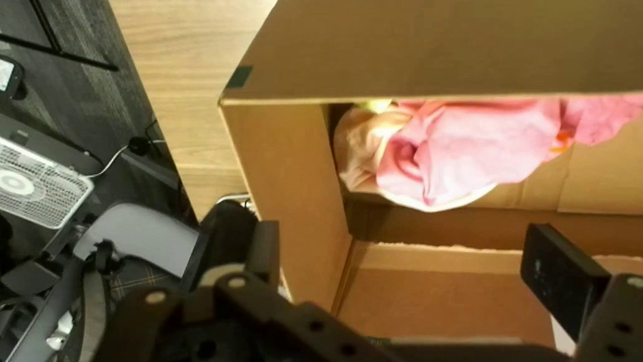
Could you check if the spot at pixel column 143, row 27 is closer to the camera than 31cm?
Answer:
no
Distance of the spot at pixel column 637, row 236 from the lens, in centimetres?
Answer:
That's 57.2cm.
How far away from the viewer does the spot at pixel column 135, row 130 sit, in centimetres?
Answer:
It's roughly 174.1cm from the lens.
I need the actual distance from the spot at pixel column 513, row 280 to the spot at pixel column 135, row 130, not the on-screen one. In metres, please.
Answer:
approx 1.560m
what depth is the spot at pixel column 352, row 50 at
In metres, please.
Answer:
Around 0.288m.
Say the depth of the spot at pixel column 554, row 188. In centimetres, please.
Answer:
Its depth is about 59.4cm.
